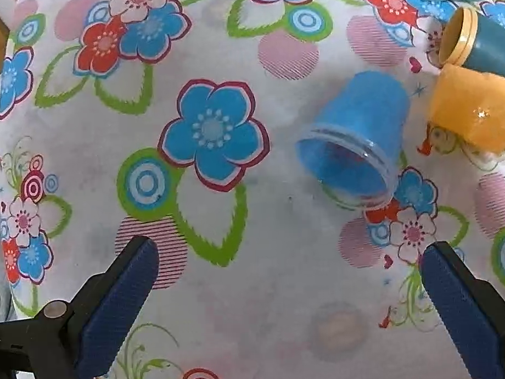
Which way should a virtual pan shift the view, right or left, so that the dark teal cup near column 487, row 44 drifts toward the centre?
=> Right
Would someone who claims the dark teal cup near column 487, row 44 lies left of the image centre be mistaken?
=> Yes
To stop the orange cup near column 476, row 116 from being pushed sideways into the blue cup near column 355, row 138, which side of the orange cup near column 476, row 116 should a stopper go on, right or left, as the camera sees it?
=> Left
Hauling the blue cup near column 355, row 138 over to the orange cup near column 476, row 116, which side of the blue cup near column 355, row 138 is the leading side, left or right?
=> Right
